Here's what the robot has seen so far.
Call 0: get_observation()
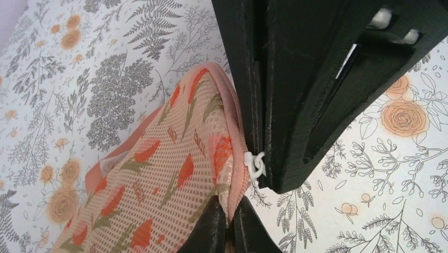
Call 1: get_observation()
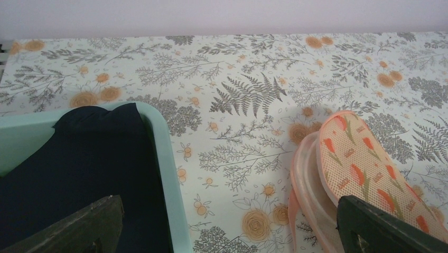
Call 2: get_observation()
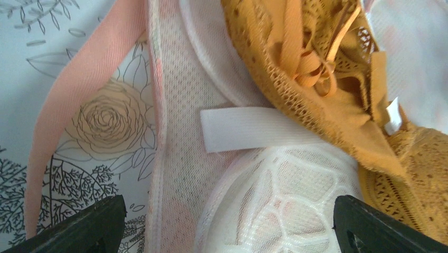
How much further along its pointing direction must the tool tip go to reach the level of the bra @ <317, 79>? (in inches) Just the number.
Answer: 2.3
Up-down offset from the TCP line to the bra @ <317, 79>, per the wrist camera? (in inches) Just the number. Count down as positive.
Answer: -1.6
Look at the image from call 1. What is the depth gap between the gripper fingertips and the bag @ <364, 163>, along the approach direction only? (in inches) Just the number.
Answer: 8.0
